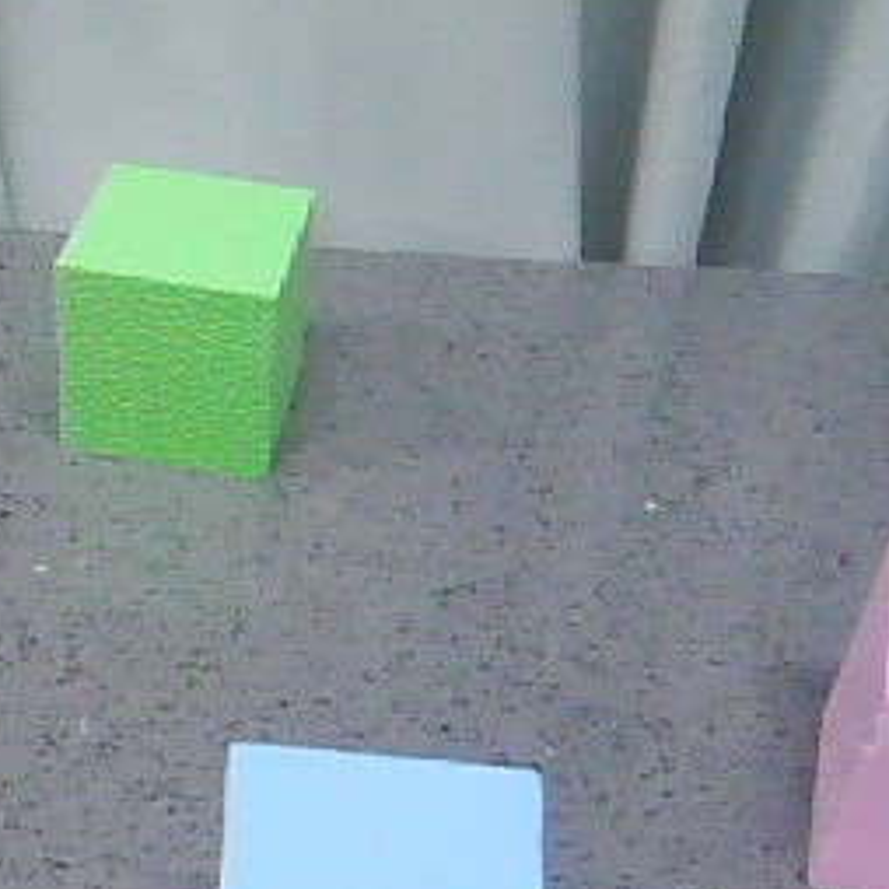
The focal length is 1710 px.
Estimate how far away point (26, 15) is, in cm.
55.0
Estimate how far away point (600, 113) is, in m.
0.581
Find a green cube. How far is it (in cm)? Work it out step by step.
Location: (183, 274)
Opposite edges: (158, 460), (199, 175)
Apparent span = √((199 − 158)² + (460 − 175)²) = 288 px
Physical span ≈ 8.2 cm
Depth = focal length × physical span ÷ apparent span = 1710 × 8.2 ÷ 288 = 48.7 cm
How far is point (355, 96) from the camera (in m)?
0.562
